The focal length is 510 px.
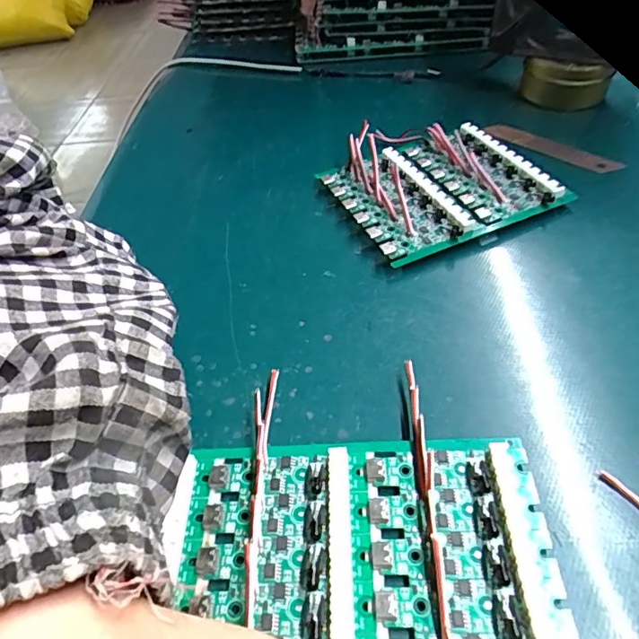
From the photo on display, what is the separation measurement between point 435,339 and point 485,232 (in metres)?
0.080

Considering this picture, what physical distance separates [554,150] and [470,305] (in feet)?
0.493

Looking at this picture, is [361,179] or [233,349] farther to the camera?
[361,179]

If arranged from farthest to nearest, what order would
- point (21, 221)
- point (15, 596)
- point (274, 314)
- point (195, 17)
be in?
point (195, 17), point (274, 314), point (21, 221), point (15, 596)

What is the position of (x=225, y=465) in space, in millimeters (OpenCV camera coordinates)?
(-39, 60, 213)

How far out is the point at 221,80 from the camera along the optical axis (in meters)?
0.490

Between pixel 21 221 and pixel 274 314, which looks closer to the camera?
pixel 21 221

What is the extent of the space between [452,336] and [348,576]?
12.3 cm

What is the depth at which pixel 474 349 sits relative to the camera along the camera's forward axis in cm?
24.6

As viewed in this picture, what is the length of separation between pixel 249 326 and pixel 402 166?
149 millimetres

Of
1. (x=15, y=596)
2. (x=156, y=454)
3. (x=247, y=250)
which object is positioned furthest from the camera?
(x=247, y=250)

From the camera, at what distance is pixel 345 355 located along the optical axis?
24.9 cm

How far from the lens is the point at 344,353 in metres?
0.250

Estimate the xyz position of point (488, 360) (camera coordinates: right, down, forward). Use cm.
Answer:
(7.9, 1.9, 24.1)

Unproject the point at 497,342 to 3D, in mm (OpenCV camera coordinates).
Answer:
(85, 11, 246)

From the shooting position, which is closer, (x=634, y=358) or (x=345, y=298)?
(x=634, y=358)

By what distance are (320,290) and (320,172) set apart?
104 millimetres

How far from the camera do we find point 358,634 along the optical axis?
6.64 inches

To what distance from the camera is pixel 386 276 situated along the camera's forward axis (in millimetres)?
284

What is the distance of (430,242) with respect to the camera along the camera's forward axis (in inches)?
11.29

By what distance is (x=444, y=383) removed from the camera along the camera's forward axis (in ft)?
0.769

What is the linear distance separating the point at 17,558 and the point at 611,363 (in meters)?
0.234

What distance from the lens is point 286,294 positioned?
283 mm
